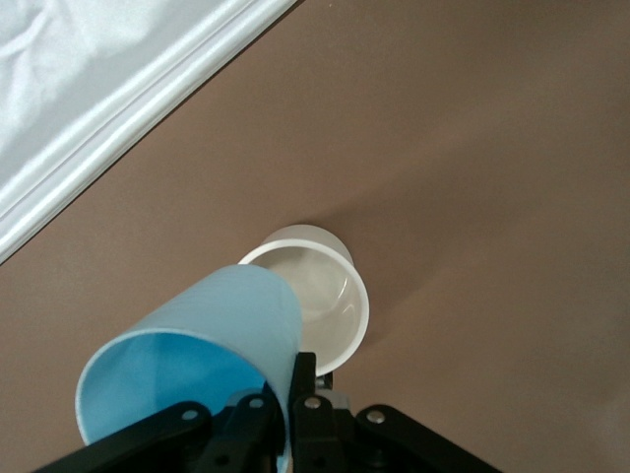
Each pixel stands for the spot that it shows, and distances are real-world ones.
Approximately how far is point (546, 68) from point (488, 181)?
93 millimetres

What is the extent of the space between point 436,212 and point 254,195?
0.490 ft

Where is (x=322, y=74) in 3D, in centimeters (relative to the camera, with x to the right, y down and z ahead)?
(0.3, -12.8, 29.2)

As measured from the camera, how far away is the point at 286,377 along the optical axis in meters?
0.133

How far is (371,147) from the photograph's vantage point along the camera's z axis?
302mm

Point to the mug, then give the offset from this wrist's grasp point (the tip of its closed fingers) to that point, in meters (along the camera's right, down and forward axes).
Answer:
(330,296), offset (0.021, -0.015, 0.159)

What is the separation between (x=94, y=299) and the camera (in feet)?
1.100

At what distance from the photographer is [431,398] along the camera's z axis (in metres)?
0.346

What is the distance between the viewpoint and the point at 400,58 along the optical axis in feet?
0.945

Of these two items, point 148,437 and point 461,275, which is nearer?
point 148,437

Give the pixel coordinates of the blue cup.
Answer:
[212, 330]

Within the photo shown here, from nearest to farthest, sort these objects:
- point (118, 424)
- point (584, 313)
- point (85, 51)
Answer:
point (118, 424)
point (85, 51)
point (584, 313)

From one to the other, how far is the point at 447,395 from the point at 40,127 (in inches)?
16.17

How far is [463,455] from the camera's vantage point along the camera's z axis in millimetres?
94

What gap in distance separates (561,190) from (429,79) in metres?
0.139

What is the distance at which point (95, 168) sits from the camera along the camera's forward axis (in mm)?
305

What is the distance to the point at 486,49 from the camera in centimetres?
28.5

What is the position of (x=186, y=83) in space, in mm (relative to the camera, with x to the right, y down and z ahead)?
(-100, -120, 290)

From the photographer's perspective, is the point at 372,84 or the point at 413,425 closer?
the point at 413,425
